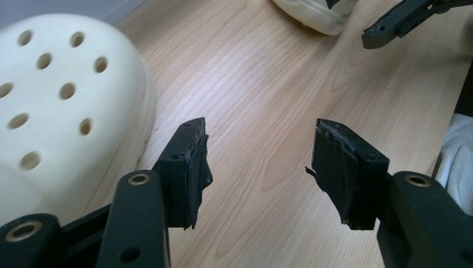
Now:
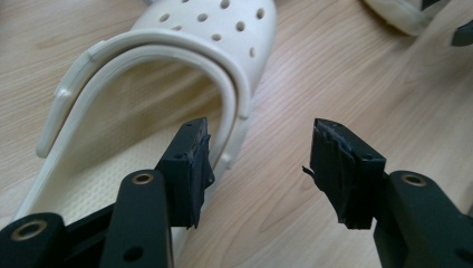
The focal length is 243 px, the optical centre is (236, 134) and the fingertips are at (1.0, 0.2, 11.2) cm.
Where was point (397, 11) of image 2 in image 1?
[307, 11]
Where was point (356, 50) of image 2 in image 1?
[272, 63]
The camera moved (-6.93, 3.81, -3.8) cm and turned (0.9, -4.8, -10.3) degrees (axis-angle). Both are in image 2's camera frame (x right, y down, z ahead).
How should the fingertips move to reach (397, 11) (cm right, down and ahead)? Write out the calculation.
In image 1: (307, 11)
Lens distortion: small
Corrected for the turn = (307, 11) rotated by (-0.9, 4.8, 10.3) degrees = (350, 29)
Parallax in x = 350 - 397 = -47 px
Pixels from centre = 350 - 236 = 114 px
Depth = (focal length * move right - pixels from centre * move ahead) / parallax = (243 * (-6.93) - 114 * (-3.8)) / (-47) = (-1683.99 - (-433.2)) / (-47) = -1250.79 / (-47) = 26.6 cm
Right of the camera ~ 17.8 cm
Down from the camera ~ -13.6 cm
Offset = (right, down, depth) - fingertips = (17.8, -13.6, 26.6) - (1.0, 0.2, 11.2) = (16.8, -13.8, 15.4) cm
Would closing now pinch that exact spot? no
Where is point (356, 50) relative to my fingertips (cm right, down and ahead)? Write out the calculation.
In image 1: (272, 63)
Lens distortion: small
Corrected for the turn = (272, 63) rotated by (-0.9, 4.8, 10.3) degrees = (305, 75)
Parallax in x = 305 - 356 = -51 px
Pixels from centre = 305 - 236 = 69 px
Depth = (focal length * move right - pixels from centre * move ahead) / parallax = (243 * (-6.93) - 69 * (-3.8)) / (-51) = (-1683.99 - (-262.2)) / (-51) = -1421.79 / (-51) = 27.9 cm
Right of the camera = (x - centre x) * depth / focal length = (356 - 236) * 27.9 / 243 = 13.8 cm
Down from the camera = (y - centre y) * depth / focal length = (50 - 134) * 27.9 / 243 = -9.6 cm
Offset = (right, down, depth) - fingertips = (13.8, -9.6, 27.9) - (1.0, 0.2, 11.2) = (12.8, -9.8, 16.7) cm
Would closing now pinch that exact spot? no
